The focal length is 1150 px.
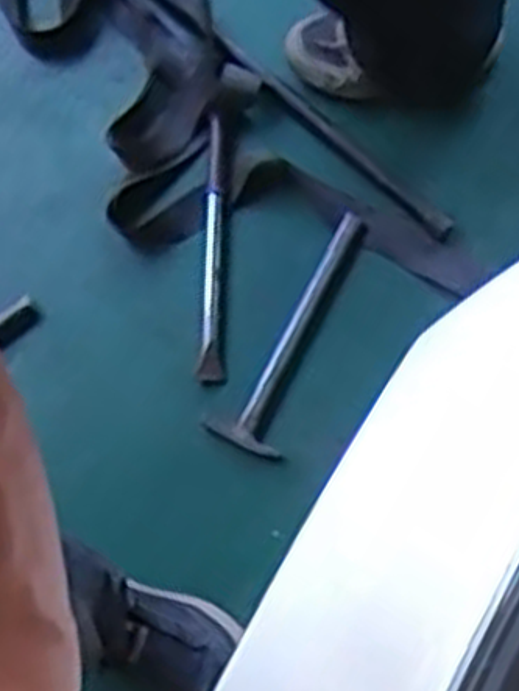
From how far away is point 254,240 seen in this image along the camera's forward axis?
1.44 metres

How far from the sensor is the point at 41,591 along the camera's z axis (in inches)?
14.85

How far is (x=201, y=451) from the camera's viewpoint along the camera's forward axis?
54.35 inches

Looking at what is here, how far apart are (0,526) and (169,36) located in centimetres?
126.6

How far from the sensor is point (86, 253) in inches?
57.85

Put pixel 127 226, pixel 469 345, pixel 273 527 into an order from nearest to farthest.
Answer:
pixel 469 345 → pixel 273 527 → pixel 127 226

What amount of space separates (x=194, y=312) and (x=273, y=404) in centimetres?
15.2

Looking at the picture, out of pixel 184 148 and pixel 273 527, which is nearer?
pixel 273 527

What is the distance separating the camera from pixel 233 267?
142.5cm

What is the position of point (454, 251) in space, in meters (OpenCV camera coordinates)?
(0.240, -0.115, 1.401)

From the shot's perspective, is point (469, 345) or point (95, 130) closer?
point (469, 345)

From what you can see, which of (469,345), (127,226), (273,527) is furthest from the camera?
(127,226)

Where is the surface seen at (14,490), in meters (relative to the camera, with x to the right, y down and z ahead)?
(-0.076, 0.045, 0.368)

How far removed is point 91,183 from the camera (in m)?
1.50

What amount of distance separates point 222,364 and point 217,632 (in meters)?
0.32

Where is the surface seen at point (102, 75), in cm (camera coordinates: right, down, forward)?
(-20.6, -35.7, 156.1)

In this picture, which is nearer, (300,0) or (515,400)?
(515,400)

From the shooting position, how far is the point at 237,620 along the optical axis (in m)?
1.31

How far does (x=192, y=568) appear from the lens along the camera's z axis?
53.05 inches

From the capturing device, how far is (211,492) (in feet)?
4.48

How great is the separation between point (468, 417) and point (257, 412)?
2.383 ft

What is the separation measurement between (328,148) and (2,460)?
45.51 inches

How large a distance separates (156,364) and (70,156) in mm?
309
